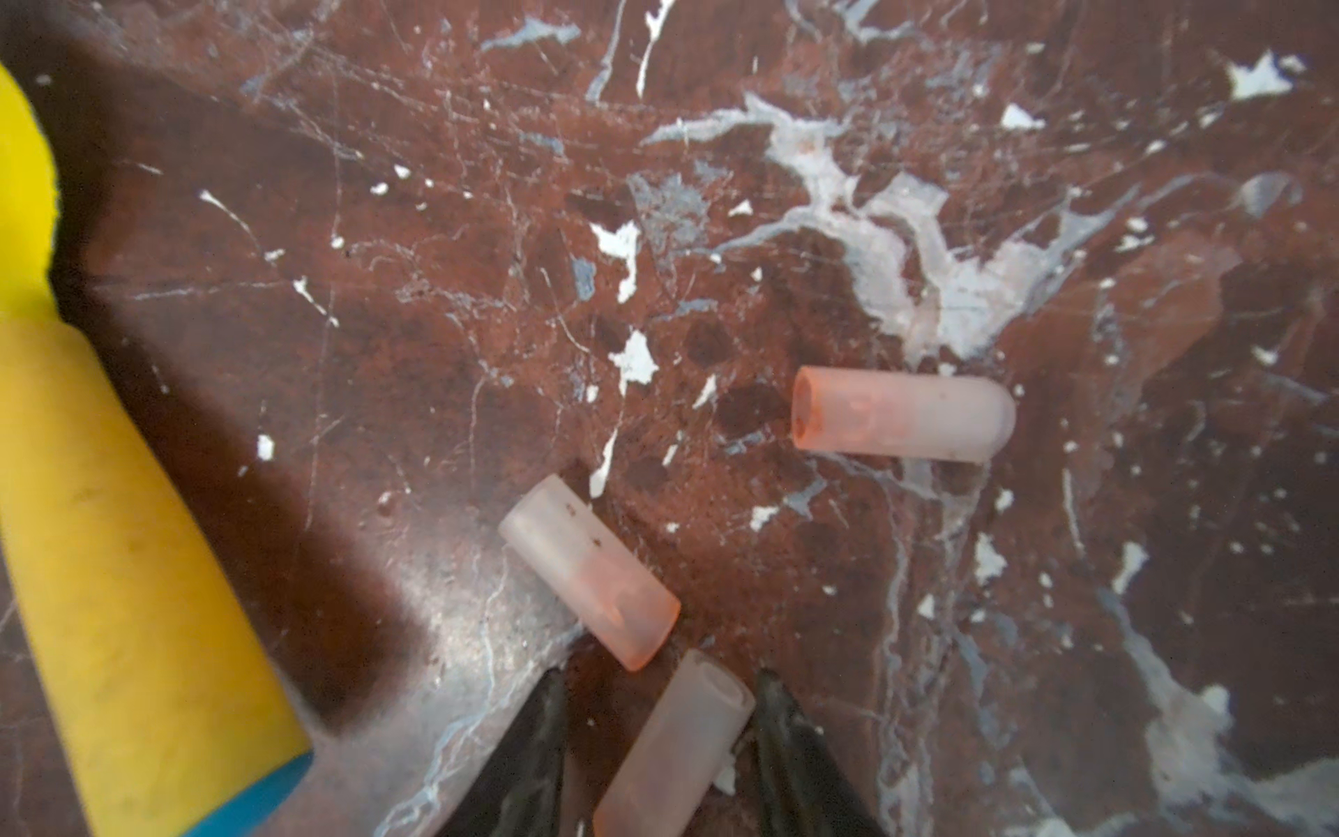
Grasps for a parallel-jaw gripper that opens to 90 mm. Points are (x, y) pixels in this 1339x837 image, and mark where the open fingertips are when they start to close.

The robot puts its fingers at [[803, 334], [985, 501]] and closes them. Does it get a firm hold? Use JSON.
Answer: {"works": false, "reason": "slips"}

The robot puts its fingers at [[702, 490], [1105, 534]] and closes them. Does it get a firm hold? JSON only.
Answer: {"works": false, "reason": "misses"}

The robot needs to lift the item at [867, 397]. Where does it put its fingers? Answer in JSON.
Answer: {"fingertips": [[883, 513], [888, 317]]}

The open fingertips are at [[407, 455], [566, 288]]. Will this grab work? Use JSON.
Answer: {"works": false, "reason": "misses"}

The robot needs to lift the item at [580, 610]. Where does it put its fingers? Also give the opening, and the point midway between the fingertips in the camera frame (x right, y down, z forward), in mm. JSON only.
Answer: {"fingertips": [[534, 633], [662, 496]], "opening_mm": 37, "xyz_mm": [-11, 27, 96]}

